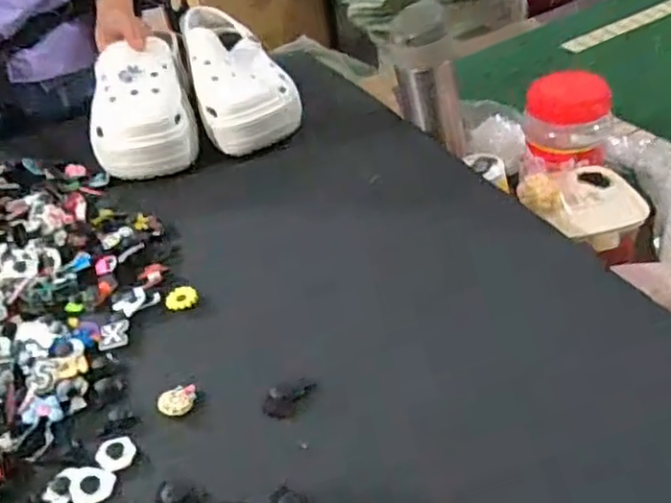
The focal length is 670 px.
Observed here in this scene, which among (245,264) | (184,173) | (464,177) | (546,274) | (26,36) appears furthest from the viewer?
(26,36)

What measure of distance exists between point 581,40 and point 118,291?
0.943m

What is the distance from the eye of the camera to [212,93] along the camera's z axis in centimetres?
72.7

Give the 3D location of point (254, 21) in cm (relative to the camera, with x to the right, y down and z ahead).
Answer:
(-30.4, -87.1, 255.7)

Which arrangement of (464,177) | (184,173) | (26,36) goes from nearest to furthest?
(464,177)
(184,173)
(26,36)

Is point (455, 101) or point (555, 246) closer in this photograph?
point (555, 246)

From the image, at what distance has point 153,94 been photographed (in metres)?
0.715

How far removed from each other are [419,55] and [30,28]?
45.9 cm

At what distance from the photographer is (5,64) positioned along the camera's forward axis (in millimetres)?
812

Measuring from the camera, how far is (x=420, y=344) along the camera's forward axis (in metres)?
0.492

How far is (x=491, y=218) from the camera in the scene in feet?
1.930

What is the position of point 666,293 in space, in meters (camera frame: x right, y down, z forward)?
(0.309, 0.039, 0.610)

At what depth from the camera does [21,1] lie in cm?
77.5

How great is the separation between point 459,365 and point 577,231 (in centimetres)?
24.2

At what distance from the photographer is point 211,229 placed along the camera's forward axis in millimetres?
629

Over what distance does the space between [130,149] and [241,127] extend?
11.5cm

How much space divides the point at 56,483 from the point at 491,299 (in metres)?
0.323

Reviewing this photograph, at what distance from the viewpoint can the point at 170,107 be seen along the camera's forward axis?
0.714 meters

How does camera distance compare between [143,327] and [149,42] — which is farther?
[149,42]

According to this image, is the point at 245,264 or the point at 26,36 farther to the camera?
the point at 26,36

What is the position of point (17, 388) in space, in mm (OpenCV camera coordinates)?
(-221, 95, 479)

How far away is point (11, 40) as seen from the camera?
31.54 inches

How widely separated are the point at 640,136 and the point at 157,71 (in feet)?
2.019
